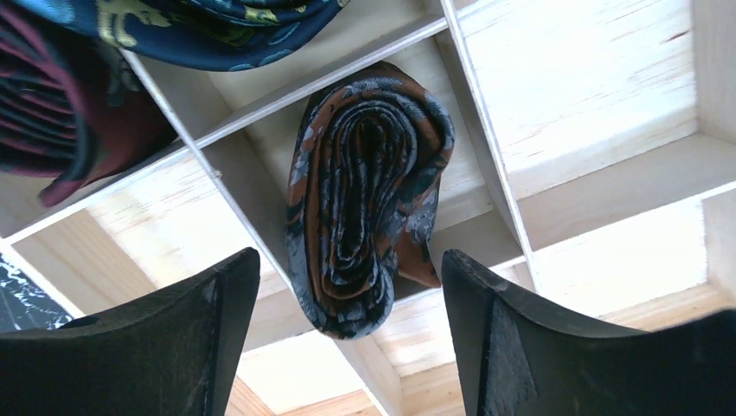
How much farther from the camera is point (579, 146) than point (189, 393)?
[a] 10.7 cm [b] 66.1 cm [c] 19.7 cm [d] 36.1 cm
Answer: a
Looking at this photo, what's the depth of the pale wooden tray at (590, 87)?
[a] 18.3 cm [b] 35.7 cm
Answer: a
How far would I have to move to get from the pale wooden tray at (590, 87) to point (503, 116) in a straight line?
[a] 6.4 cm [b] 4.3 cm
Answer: b
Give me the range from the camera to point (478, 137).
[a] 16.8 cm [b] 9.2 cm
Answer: a
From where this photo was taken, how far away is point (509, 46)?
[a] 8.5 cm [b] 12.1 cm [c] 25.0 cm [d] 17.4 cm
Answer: d
